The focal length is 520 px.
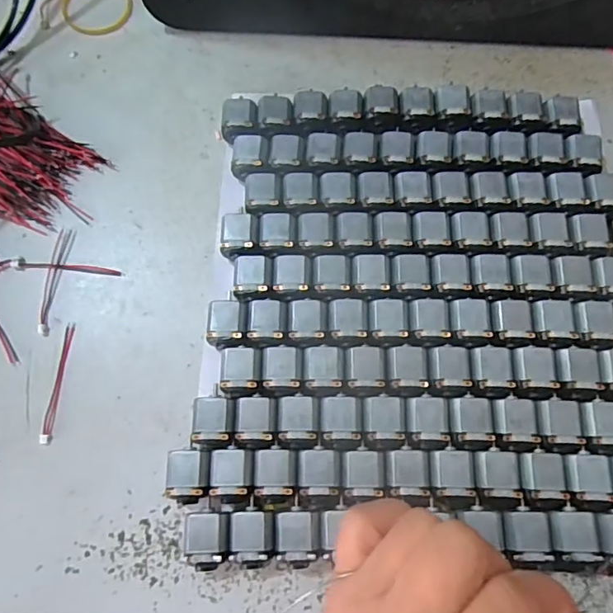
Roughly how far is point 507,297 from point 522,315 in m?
0.012

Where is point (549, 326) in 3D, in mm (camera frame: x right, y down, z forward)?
(115, 9, 244)

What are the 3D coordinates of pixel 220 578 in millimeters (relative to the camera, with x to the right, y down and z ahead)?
(-38, 121, 234)

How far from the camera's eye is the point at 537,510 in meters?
0.226

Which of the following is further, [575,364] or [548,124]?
[548,124]

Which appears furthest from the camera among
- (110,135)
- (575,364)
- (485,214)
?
(110,135)

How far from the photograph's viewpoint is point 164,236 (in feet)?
0.929

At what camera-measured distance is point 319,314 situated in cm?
25.2

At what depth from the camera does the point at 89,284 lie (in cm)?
27.6

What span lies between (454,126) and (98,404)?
0.778 feet

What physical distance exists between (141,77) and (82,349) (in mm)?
167

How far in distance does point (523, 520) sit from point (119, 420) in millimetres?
191

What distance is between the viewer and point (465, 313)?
248mm

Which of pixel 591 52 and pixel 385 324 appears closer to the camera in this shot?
pixel 385 324

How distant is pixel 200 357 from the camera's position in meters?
0.262

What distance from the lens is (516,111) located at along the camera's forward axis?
0.911ft

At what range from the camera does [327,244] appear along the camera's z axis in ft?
0.856

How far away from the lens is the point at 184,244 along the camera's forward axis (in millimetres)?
281

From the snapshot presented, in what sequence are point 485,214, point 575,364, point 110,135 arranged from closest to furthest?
point 575,364
point 485,214
point 110,135

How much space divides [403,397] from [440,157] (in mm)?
127

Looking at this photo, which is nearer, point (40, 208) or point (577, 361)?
point (577, 361)

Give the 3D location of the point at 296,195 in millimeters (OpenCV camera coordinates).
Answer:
(-5, -58, 270)

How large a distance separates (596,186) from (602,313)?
6.8 cm
